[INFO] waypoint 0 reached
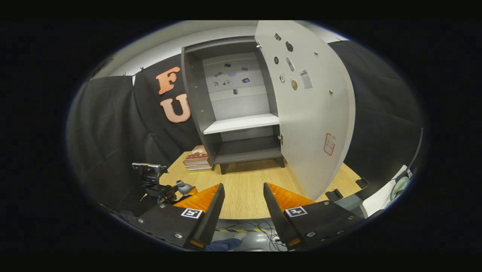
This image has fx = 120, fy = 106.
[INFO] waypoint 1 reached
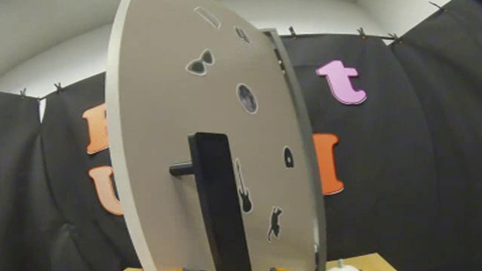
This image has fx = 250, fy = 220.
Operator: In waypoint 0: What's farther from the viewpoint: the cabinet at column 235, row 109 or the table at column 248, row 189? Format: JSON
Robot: {"estimate": "cabinet"}
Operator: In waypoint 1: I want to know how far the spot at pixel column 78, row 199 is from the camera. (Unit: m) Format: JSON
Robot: {"estimate_m": 0.998}
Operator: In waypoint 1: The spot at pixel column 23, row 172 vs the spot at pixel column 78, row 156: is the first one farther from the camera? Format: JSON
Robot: {"estimate": false}
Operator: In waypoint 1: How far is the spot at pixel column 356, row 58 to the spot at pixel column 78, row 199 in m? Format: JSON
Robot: {"estimate_m": 1.693}
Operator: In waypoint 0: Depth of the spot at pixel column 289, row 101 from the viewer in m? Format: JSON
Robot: {"estimate_m": 0.355}
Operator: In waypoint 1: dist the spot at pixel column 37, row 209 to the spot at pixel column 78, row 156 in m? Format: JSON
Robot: {"estimate_m": 0.393}
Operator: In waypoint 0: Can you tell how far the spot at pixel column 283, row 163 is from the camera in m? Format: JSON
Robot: {"estimate_m": 0.682}
